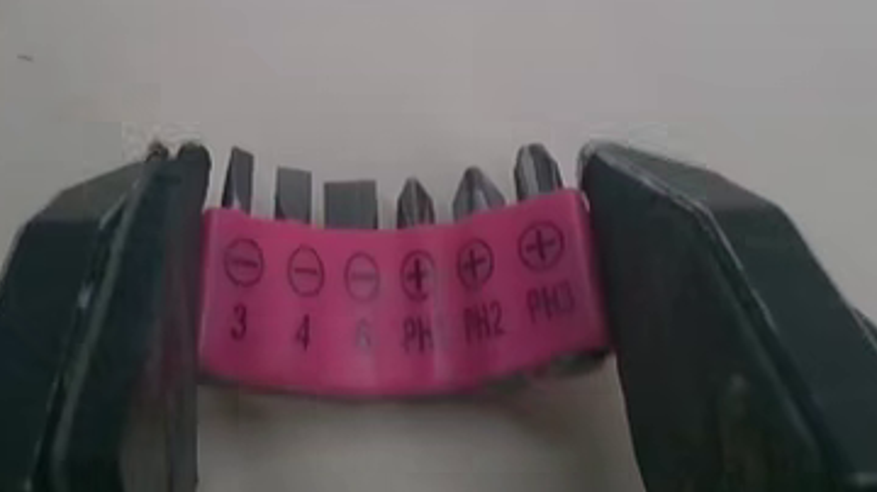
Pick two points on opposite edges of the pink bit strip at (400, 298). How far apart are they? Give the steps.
Physical size ~ 1.7 cm
Opposite edges: (397, 229), (406, 394)
Size in pixels = sqrt((406 - 397)**2 + (394 - 229)**2) = 165 px
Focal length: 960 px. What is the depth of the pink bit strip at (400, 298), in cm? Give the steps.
Depth = focal length * physical size / size in pixels = 960 * 1.7 / 165 = 9.9 cm
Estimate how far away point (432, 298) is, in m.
0.097
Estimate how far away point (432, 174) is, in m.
0.100
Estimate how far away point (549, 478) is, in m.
0.088
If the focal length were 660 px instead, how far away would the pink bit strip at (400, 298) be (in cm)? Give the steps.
Depth = focal length * physical size / size in pixels = 660 * 1.7 / 165 = 6.8 cm
